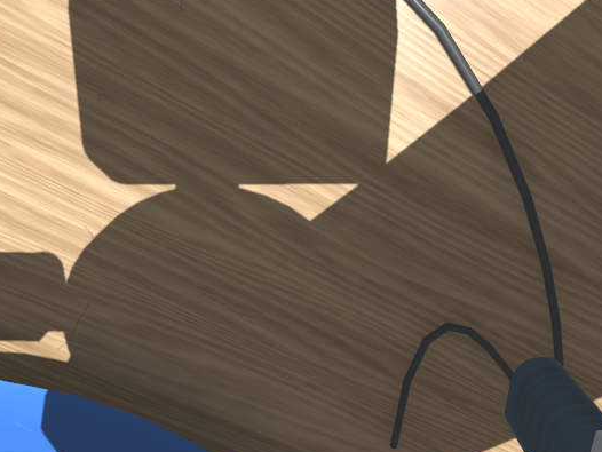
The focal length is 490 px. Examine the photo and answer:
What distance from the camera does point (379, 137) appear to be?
150 millimetres

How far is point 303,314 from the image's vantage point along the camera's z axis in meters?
0.177

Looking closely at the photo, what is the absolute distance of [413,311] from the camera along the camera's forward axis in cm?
17.8

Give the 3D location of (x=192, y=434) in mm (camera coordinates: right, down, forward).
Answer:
(-44, 85, 200)

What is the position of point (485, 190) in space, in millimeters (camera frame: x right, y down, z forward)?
(60, -12, 158)

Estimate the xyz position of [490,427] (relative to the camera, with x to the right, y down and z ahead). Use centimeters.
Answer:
(7.8, 8.3, 20.3)

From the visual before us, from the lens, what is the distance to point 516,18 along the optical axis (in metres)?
0.136

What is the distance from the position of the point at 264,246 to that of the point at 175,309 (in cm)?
4.1

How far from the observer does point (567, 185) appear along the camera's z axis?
0.519ft

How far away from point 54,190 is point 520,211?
0.498 feet

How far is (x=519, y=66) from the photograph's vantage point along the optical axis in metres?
0.142

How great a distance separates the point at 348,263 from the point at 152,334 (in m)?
0.076

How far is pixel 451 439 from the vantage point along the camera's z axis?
0.205 meters

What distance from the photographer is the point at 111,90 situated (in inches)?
5.58

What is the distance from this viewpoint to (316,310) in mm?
176

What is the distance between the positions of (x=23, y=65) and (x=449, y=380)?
0.182 m
